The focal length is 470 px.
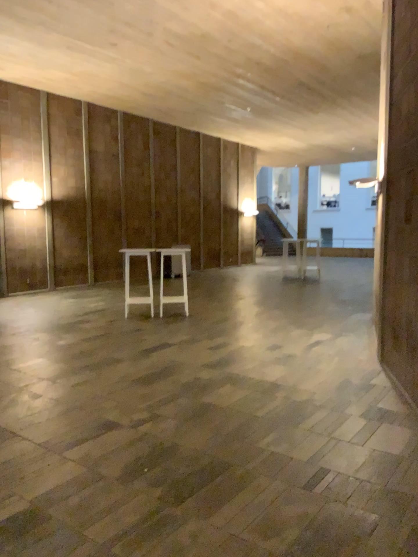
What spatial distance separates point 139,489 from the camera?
278 centimetres

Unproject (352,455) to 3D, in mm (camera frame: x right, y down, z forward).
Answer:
(974, 1214, 3184)

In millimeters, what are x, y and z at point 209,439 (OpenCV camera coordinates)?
(-6, 1190, 3414)

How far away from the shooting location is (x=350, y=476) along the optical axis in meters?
2.91

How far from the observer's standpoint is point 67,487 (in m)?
2.80

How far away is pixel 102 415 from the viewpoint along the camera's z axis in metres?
3.83

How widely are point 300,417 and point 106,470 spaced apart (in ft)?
5.25

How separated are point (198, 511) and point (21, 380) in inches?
111

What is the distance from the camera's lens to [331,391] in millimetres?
4320

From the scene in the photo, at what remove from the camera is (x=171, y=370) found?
4.98 metres

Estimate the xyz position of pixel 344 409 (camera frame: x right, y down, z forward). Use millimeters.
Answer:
(1130, 1115, 3934)

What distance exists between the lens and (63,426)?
364 cm

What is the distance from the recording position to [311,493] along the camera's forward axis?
8.95 feet

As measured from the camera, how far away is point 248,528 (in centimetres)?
242
